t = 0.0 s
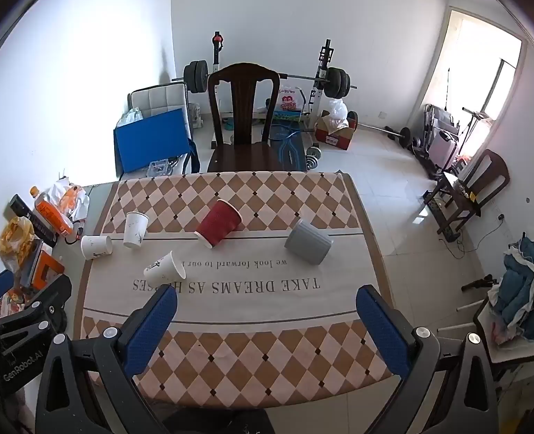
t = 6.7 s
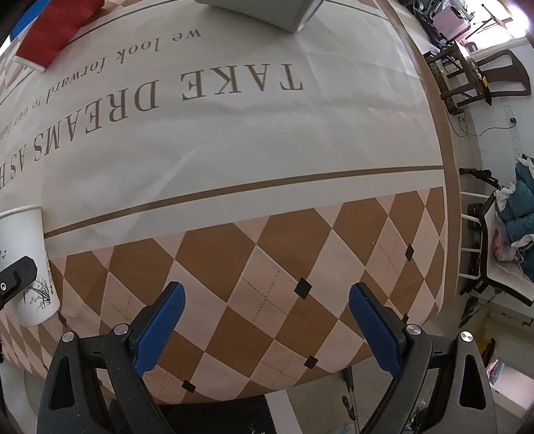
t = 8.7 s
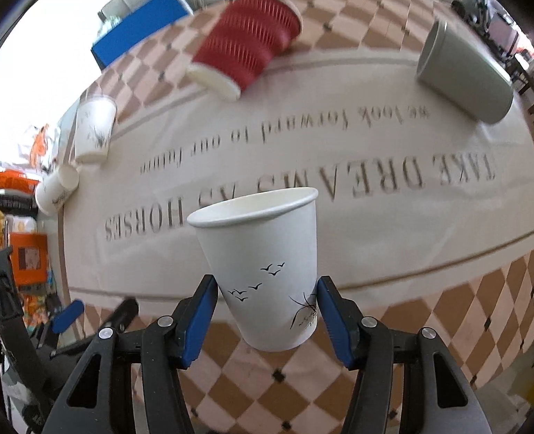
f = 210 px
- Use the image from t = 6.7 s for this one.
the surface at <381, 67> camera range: 16.7 centimeters
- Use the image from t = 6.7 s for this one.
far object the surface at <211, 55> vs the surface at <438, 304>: the surface at <438, 304>
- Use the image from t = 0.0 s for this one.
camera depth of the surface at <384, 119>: 239.9 centimeters
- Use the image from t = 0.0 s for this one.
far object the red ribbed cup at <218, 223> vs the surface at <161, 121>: the surface at <161, 121>
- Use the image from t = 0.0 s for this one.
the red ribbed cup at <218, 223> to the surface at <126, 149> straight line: 98.7 centimeters
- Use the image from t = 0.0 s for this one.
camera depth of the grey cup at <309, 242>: 50.9 centimeters
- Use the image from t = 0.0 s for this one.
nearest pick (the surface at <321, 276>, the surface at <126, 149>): the surface at <321, 276>
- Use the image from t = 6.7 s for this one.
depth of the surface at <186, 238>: 14.4 centimeters
